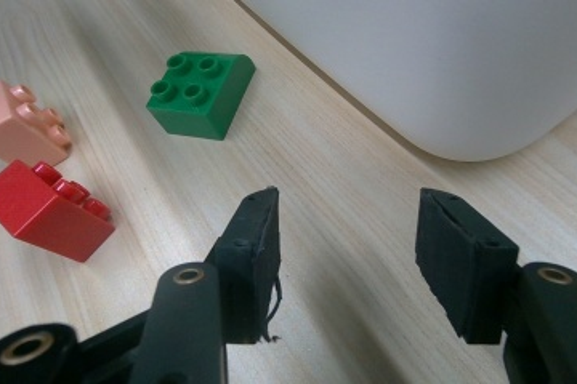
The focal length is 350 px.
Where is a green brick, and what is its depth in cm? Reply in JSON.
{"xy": [197, 93], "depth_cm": 15.5}
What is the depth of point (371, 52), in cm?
11.7
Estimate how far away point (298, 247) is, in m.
0.133
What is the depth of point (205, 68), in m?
0.160
